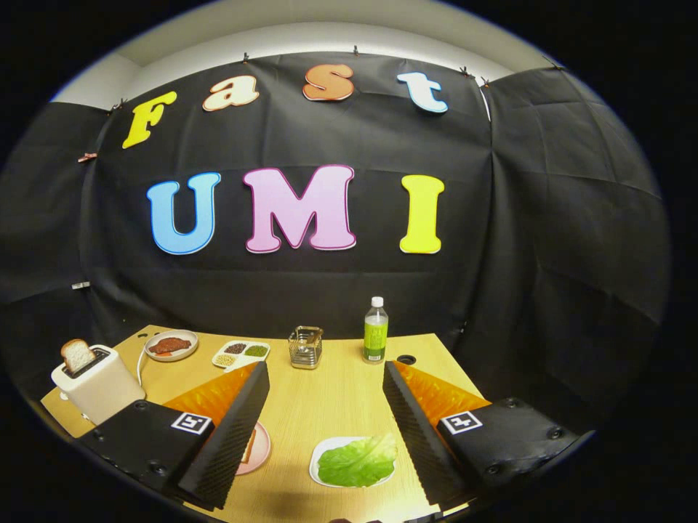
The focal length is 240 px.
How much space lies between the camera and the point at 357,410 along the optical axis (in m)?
0.417

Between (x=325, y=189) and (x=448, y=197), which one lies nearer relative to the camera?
(x=325, y=189)

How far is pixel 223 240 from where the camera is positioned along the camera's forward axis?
0.745m

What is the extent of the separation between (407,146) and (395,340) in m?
0.795

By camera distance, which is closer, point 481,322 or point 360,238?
point 360,238

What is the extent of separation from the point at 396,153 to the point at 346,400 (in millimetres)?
886

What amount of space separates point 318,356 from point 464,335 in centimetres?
73.0

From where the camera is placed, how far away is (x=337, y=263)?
2.669ft

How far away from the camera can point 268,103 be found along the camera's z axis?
2.186 ft

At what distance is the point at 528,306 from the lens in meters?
0.719

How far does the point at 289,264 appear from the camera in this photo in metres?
0.792

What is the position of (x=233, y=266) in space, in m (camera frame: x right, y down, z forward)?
(-0.405, 0.016, 0.766)

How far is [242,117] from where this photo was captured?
0.666 m

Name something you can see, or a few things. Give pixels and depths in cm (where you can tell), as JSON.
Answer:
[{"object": "white tray", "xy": [314, 473]}, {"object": "counter", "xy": [325, 393], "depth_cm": 48.1}]

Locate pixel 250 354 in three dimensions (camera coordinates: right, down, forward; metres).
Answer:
(-0.293, 0.319, 0.622)

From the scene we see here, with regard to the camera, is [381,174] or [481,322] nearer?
[381,174]

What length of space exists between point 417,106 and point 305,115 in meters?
0.454

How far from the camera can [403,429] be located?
8.8 centimetres
